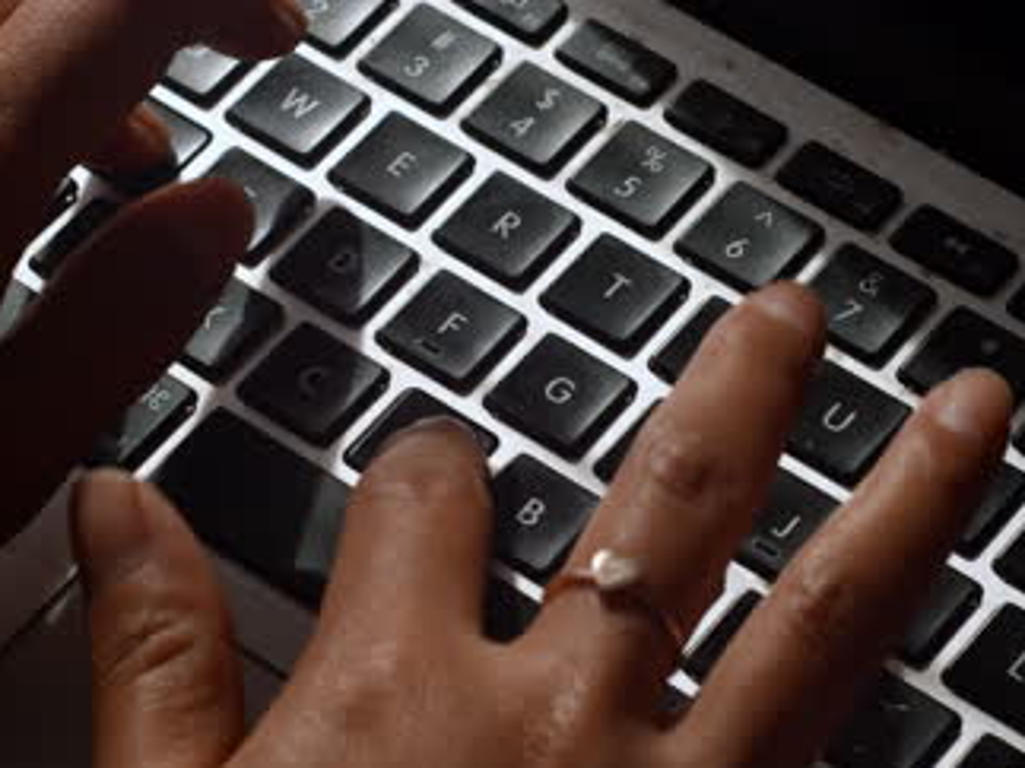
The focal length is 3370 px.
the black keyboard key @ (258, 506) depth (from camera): 19.6 inches
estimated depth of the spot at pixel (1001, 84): 20.3 inches
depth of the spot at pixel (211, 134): 21.0 inches
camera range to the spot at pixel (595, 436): 19.7 inches
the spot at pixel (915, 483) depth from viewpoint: 18.7 inches
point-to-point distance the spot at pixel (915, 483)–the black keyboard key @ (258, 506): 3.8 inches
